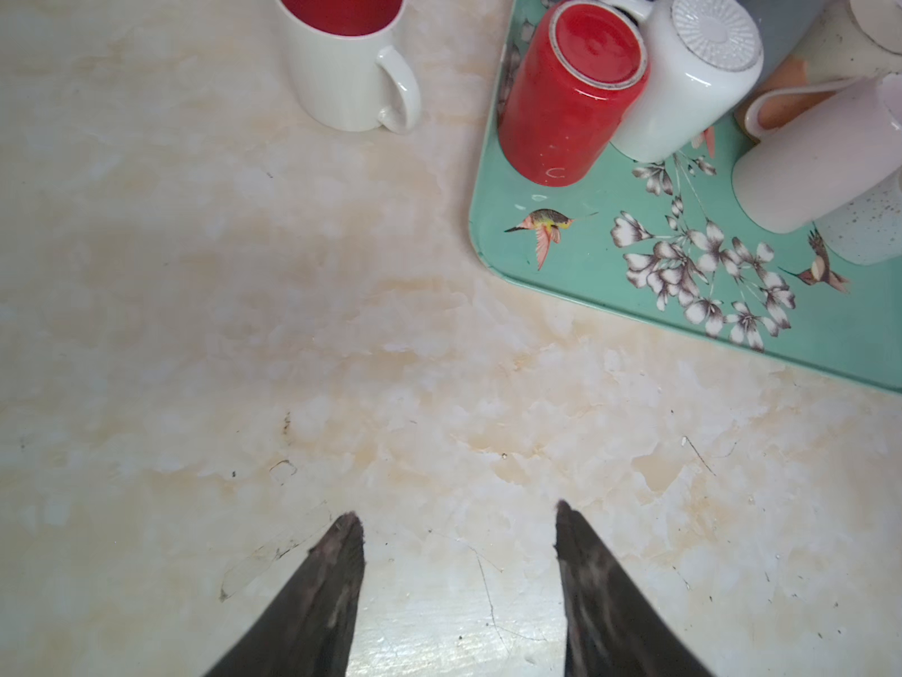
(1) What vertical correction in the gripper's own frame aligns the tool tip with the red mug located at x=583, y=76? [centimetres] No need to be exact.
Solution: 11cm up
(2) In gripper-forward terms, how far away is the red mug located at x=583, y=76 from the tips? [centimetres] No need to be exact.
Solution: 21cm
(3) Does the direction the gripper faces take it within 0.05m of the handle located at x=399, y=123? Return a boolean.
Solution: false
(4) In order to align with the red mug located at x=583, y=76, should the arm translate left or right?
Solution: right
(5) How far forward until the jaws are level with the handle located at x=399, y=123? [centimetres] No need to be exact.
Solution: 25cm
